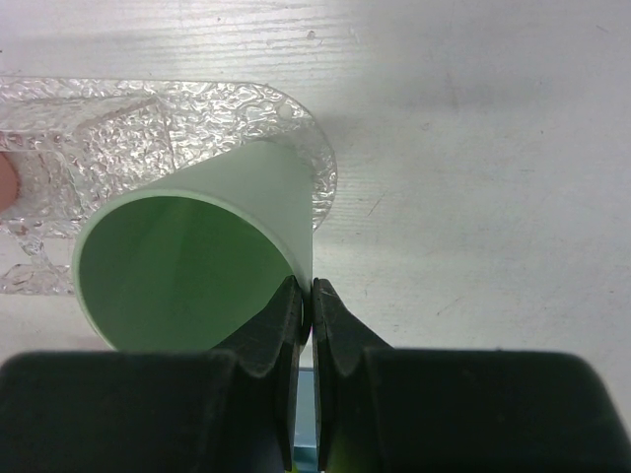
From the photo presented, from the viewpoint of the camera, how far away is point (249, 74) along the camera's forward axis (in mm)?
232

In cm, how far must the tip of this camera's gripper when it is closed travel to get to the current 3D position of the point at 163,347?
6.9

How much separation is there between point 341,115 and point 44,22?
186 mm

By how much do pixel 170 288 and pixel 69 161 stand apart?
157 mm

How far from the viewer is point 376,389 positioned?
1.30 inches

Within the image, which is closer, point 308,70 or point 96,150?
point 308,70

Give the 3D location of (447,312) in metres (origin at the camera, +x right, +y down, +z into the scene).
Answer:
(0.102, 0.059, 0.296)

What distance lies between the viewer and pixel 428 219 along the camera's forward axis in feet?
0.860

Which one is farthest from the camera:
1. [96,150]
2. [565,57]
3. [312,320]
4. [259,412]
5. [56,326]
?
[56,326]

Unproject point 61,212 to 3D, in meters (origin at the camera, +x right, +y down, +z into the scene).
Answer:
(-0.190, -0.017, 0.290)

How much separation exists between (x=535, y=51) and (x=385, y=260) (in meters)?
0.155

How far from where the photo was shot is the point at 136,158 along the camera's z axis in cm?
26.3

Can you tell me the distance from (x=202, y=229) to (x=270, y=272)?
1.73 inches

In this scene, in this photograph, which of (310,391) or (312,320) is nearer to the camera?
(312,320)

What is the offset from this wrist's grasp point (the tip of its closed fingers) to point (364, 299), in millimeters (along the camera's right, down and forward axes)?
(42, 30, 149)

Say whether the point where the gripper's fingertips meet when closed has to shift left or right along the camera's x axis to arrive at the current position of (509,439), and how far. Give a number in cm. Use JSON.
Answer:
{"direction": "right", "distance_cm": 1.8}

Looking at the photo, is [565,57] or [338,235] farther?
[338,235]

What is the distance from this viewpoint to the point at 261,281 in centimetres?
21.0

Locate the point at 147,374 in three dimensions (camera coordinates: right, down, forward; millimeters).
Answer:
(-14, 11, 32)

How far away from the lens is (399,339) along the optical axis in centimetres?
31.3

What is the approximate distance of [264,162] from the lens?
0.198m

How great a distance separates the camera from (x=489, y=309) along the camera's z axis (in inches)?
11.43

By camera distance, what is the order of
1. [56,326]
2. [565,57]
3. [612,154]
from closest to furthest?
[565,57] < [612,154] < [56,326]

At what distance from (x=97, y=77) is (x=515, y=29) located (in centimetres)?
24.7

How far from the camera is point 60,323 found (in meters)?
0.349

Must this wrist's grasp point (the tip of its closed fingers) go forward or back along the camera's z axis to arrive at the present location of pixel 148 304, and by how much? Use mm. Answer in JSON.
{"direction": "forward", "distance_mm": 18}

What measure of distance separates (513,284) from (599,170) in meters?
0.092
